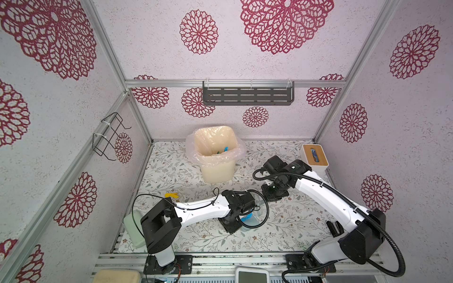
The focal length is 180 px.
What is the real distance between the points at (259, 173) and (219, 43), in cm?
71.5
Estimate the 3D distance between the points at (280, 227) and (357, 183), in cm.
46.9
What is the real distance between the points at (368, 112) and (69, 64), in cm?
126.3
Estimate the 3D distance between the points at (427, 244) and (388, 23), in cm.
85.9
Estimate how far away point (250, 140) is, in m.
1.253
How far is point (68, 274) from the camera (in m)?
0.630
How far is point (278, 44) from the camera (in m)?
0.817
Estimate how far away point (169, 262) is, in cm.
62.9
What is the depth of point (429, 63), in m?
0.584
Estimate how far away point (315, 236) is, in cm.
83.8
